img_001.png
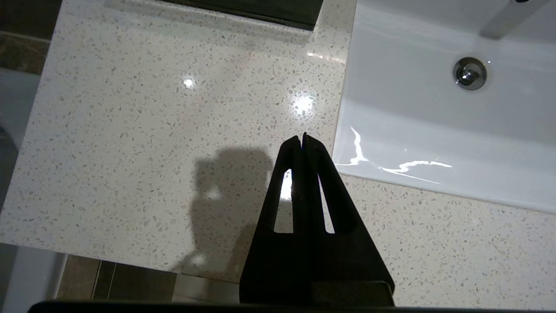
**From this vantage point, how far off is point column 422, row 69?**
47.9 centimeters

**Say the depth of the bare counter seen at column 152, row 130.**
29.7 centimeters

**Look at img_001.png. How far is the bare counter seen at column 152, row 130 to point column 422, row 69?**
43.8 centimeters

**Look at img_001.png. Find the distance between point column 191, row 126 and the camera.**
30.0 centimeters

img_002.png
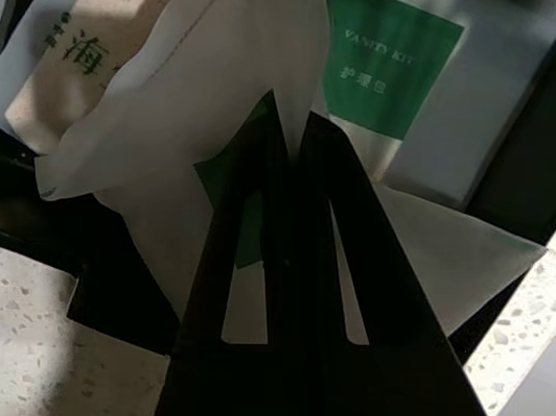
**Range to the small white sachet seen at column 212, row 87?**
13.3 centimeters

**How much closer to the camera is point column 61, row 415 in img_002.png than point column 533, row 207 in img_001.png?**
21.5 centimeters

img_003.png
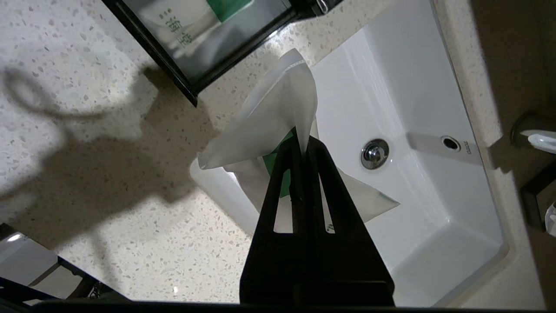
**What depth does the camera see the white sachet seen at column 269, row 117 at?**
12.8 centimeters

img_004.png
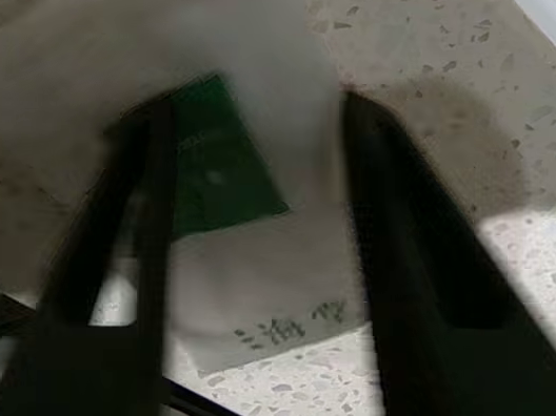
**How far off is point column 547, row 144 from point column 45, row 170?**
10.5 centimeters

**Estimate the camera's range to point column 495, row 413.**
7.7 centimeters

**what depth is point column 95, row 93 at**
13.0 centimeters

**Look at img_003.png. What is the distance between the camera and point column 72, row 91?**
21.1 centimeters

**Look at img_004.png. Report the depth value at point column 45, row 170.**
14.2 centimeters

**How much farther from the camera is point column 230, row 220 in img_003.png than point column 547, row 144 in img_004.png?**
14.3 centimeters

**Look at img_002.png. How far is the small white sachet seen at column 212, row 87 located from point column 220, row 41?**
0.9 centimeters

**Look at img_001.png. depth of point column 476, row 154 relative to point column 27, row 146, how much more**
17.3 centimeters

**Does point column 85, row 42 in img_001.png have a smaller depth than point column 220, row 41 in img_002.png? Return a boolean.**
false

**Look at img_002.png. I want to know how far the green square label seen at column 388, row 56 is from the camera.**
14.8 centimeters

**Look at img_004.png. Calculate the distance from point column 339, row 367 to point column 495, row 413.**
12.2 centimeters

